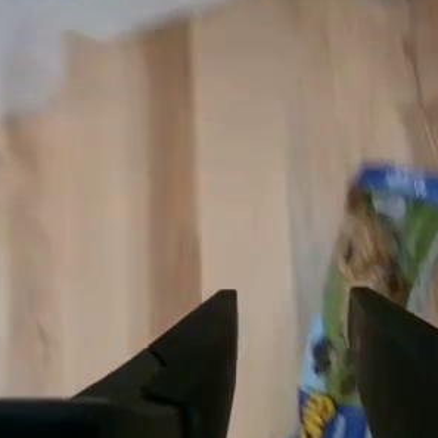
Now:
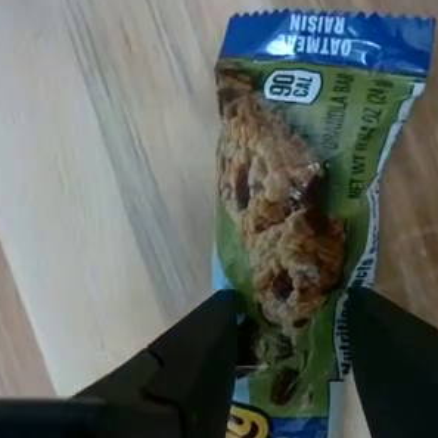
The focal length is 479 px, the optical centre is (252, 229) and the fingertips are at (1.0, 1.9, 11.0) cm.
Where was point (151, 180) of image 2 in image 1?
[312, 235]
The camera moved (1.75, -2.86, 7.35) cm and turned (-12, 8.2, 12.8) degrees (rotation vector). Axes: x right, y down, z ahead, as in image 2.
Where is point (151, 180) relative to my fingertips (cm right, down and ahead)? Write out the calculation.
In image 1: (312, 235)
Lens distortion: small
Corrected for the turn = (312, 235) rotated by (12, -8.2, -12.8) degrees = (232, 128)
Shift in x = 232 - 151 = 81 px
Pixels from centre = 232 - 252 = -20 px
Depth = (focal length * move right - pixels from centre * move ahead) / shift = (479 * 1.75 - (-20) * 7.35) / 81 = (838.25 - (-147)) / 81 = 985.25 / 81 = 12.2 cm
Right of the camera = (x - centre x) * depth / focal length = (151 - 252) * 12.2 / 479 = -2.6 cm
Down from the camera = (y - centre y) * depth / focal length = (180 - 229) * 12.2 / 479 = -1.2 cm
From the fingertips = (right, down, depth) - fingertips = (-2.6, -1.2, 12.2) - (1.0, 1.9, 11.0) = (-3.6, -3.1, 1.2) cm
Is that point where the fingertips would close? no
